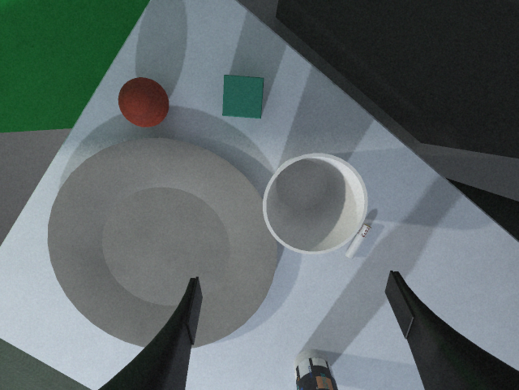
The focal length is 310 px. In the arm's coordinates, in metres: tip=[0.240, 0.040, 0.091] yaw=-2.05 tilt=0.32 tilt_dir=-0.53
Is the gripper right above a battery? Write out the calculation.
Battery: pixel (358, 241)
Going straight down, the gripper lands at: (272, 186)
Offset right in the picture ≈ 0.100 m
Offset up in the picture ≈ -0.081 m
Picture right, in the arm's axes = (cos(yaw), sin(yaw)) = (cos(-2.05), sin(-2.05)) = (-0.461, -0.887)
Picture up, in the arm's axes = (-sin(yaw), cos(yaw)) = (0.887, -0.461)
Move = offset right × picture right + offset up × picture up = 0.100 × (-0.461, -0.887) + (-0.081) × (0.887, -0.461) = (-0.118, -0.051) m
Target = tip + move = (0.240, 0.040) + (-0.118, -0.051) = (0.122, -0.011) m
Distance to move = √((-0.118)² + (-0.051)²) = 0.129 m
Lined up (within 0.02 m)? 0.129 ≥ 0.02, so no
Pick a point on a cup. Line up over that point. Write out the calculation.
Cup: pixel (315, 203)
Going straight down, the gripper lands at: (272, 186)
Offset right in the picture ≈ 0.051 m
Offset up in the picture ≈ -0.035 m
Picture right, in the arm's axes = (cos(yaw), sin(yaw)) = (cos(-2.05), sin(-2.05)) = (-0.461, -0.887)
Picture up, in the arm's axes = (-sin(yaw), cos(yaw)) = (0.887, -0.461)
Move = offset right × picture right + offset up × picture up = 0.051 × (-0.461, -0.887) + (-0.035) × (0.887, -0.461) = (-0.055, -0.029) m
Target = tip + move = (0.240, 0.040) + (-0.055, -0.029) = (0.185, 0.011) m
Distance to move = √((-0.055)² + (-0.029)²) = 0.062 m
Lined up before moving (within 0.02 m)? 0.062 ≥ 0.02, so no
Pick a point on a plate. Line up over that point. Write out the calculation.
Plate: pixel (160, 240)
Going straight down, the gripper lands at: (272, 186)
Offset right in the picture ≈ -0.132 m
Offset up in the picture ≈ -0.071 m
Picture right, in the arm's axes = (cos(yaw), sin(yaw)) = (cos(-2.05), sin(-2.05)) = (-0.461, -0.887)
Picture up, in the arm's axes = (-sin(yaw), cos(yaw)) = (0.887, -0.461)
Move = offset right × picture right + offset up × picture up = -0.132 × (-0.461, -0.887) + (-0.071) × (0.887, -0.461) = (-0.002, 0.150) m
Target = tip + move = (0.240, 0.040) + (-0.002, 0.150) = (0.238, 0.190) m
Distance to move = √((-0.002)² + 0.150²) = 0.150 m
Lined up before moving (within 0.02 m)? 0.150 ≥ 0.02, so no
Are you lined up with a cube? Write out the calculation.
Cube: pixel (242, 96)
Going straight down, the gripper lands at: (272, 186)
Offset right in the picture ≈ -0.025 m
Offset up in the picture ≈ 0.084 m
Picture right, in the arm's axes = (cos(yaw), sin(yaw)) = (cos(-2.05), sin(-2.05)) = (-0.461, -0.887)
Picture up, in the arm's axes = (-sin(yaw), cos(yaw)) = (0.887, -0.461)
Move = offset right × picture right + offset up × picture up = -0.025 × (-0.461, -0.887) + 0.084 × (0.887, -0.461) = (0.086, -0.017) m
Target = tip + move = (0.240, 0.040) + (0.086, -0.017) = (0.326, 0.023) m
Distance to move = √(0.086² + (-0.017)²) = 0.088 m
Lined up (within 0.02 m)? 0.088 ≥ 0.02, so no
